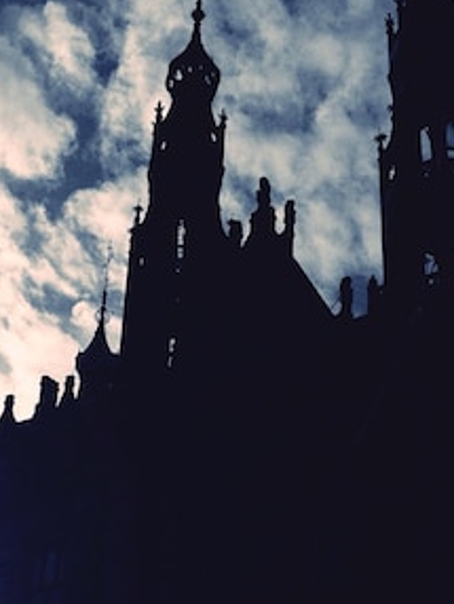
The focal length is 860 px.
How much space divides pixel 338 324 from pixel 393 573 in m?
5.54

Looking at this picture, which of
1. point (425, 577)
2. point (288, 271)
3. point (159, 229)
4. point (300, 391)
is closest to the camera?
point (425, 577)

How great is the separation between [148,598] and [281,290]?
8165 millimetres

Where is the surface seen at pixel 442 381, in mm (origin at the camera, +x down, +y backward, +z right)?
(1589, -17246, 4289)

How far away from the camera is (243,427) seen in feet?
63.0

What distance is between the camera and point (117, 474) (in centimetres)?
2015

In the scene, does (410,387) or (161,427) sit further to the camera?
(161,427)

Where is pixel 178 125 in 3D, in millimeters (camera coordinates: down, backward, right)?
(-7173, -35367, -1991)

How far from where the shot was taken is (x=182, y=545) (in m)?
18.6

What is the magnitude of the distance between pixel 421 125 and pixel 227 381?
17524 mm

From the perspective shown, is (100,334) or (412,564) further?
(100,334)

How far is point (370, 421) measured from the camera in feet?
56.4

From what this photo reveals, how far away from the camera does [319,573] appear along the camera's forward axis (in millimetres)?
16640

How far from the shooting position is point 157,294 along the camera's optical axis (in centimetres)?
2975

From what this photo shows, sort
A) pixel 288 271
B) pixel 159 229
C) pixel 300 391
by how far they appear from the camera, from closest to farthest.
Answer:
pixel 300 391 < pixel 288 271 < pixel 159 229

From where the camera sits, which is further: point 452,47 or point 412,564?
point 452,47

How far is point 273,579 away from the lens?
17015 millimetres

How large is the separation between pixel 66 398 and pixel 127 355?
4.16m

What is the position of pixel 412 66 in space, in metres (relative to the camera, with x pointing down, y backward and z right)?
(-9.44, -35.15, 7.46)

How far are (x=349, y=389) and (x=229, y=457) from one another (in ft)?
10.2

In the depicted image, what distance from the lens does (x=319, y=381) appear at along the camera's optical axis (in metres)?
18.5

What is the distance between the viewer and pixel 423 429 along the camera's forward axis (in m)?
16.7

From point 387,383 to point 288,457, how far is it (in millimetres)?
2676
